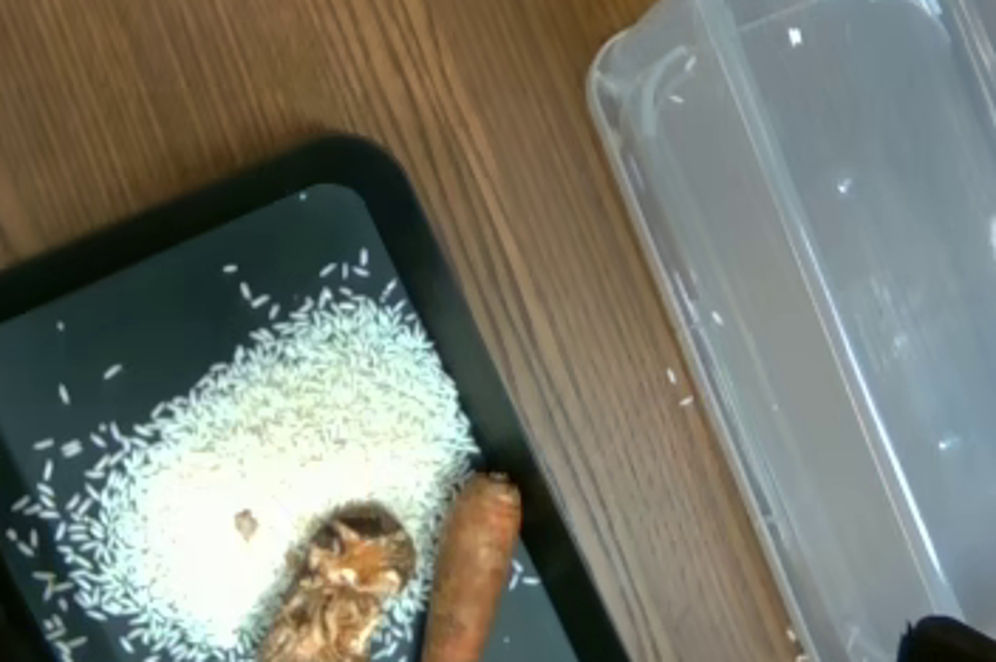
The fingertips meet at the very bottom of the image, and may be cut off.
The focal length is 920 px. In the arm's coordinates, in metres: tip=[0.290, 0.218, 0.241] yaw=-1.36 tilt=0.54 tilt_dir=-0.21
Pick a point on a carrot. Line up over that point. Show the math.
Carrot: at (485, 510)
Spot straight below the gripper: (293, 440)
Error right in the picture ≈ 0.067 m
Error up in the picture ≈ -0.023 m
Picture right, in the arm's axes = (cos(yaw), sin(yaw)) = (cos(-1.36), sin(-1.36)) = (0.209, -0.978)
Picture up, in the arm's axes = (-sin(yaw), cos(yaw)) = (0.978, 0.209)
Move = error right * picture right + error up * picture up = 0.067 * (0.209, -0.978) + (-0.023) * (0.978, 0.209) = (-0.008, -0.070) m
Target = tip + move = (0.290, 0.218) + (-0.008, -0.070) = (0.282, 0.148) m
Length of the move = sqrt((-0.008)^2 + (-0.070)^2) = 0.070 m
Lined up already (within 0.02 m)? 0.070 >= 0.02, so no
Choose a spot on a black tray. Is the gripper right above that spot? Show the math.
Black tray: at (125, 298)
Spot straight below the gripper: (293, 440)
Error right in the picture ≈ -0.059 m
Error up in the picture ≈ 0.049 m
Picture right, in the arm's axes = (cos(yaw), sin(yaw)) = (cos(-1.36), sin(-1.36)) = (0.209, -0.978)
Picture up, in the arm's axes = (-sin(yaw), cos(yaw)) = (0.978, 0.209)
Move = error right * picture right + error up * picture up = -0.059 * (0.209, -0.978) + 0.049 * (0.978, 0.209) = (0.036, 0.068) m
Target = tip + move = (0.290, 0.218) + (0.036, 0.068) = (0.326, 0.286) m
Length of the move = sqrt(0.036^2 + 0.068^2) = 0.077 m
Lined up (within 0.02 m)? 0.077 >= 0.02, so no
